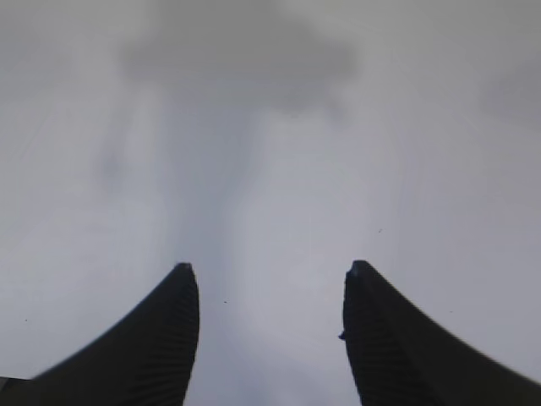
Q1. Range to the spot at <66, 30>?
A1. 12.1 inches

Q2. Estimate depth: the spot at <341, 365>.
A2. 13.0 inches

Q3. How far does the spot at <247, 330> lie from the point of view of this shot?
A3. 12.9 inches

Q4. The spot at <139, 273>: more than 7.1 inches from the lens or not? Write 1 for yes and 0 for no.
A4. 1

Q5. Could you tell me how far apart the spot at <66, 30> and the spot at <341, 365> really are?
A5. 13.0 inches

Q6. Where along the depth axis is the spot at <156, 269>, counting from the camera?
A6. 12.8 inches

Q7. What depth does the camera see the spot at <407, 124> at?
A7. 12.1 inches

